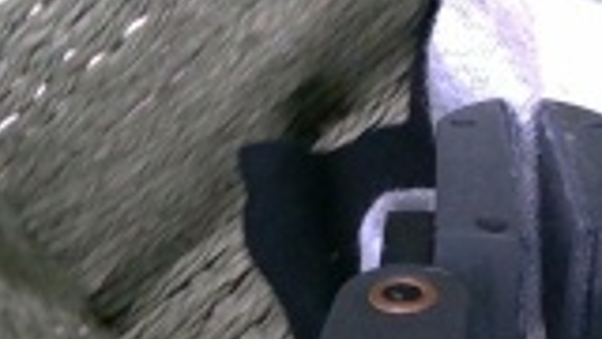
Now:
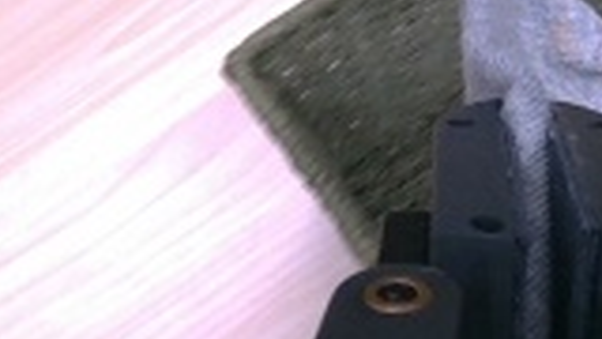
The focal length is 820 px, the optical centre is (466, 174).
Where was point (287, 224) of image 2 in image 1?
out of view
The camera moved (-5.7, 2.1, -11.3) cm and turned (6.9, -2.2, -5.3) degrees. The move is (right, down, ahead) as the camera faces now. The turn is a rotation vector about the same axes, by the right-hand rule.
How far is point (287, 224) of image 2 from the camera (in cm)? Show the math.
Same point in image 1: out of view, so can't triangulate
Depth by eye ~ 32.9 cm
